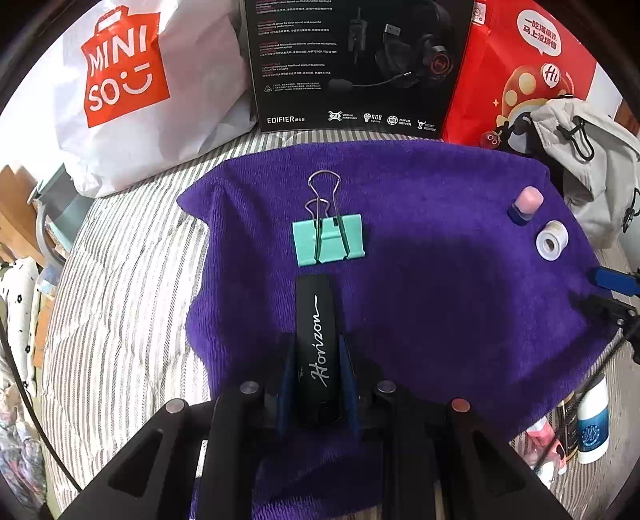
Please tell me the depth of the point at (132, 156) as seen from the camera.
16.0 cm.
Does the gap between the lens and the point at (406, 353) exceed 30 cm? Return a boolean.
False
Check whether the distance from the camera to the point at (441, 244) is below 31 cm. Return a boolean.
True
